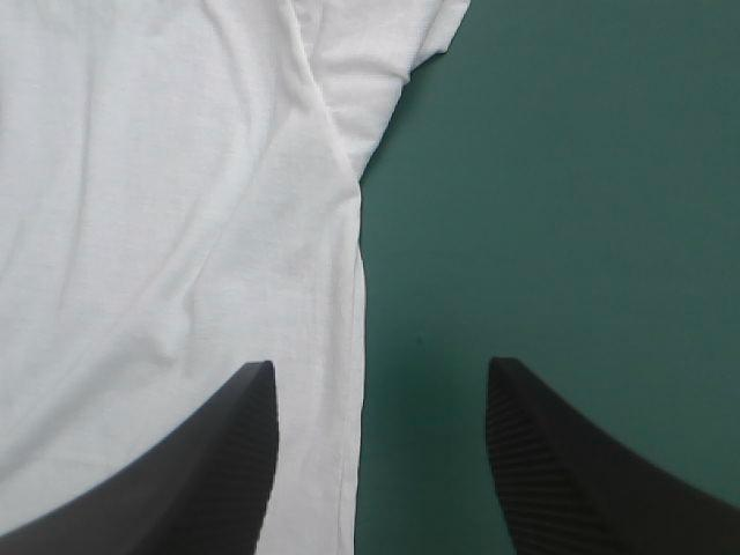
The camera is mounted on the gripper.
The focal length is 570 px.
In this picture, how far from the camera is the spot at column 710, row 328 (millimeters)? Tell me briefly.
Estimated at 312 mm.
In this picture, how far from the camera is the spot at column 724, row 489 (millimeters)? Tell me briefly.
Estimated at 297 mm.
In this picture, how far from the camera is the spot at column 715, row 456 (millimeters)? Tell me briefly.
Estimated at 301 mm.
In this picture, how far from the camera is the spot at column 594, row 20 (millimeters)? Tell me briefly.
Estimated at 347 mm.
